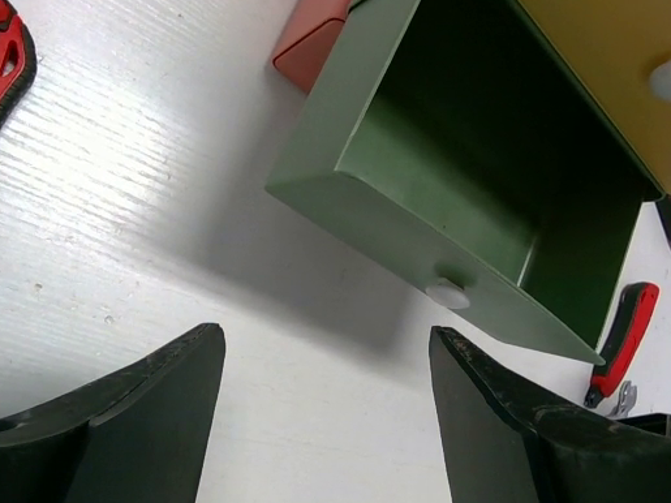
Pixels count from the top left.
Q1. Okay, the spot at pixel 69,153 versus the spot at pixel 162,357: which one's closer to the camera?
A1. the spot at pixel 162,357

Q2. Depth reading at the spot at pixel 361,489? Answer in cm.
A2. 33.6 centimeters

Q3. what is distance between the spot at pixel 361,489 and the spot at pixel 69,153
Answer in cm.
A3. 26.8 centimeters

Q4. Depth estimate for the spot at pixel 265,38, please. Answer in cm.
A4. 30.6 centimeters

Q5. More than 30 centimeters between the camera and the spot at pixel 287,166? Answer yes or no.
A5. no

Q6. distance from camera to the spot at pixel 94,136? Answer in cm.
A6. 25.1 centimeters

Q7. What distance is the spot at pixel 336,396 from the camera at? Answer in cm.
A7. 32.7 centimeters

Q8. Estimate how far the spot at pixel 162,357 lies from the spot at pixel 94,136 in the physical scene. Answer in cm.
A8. 17.7 centimeters

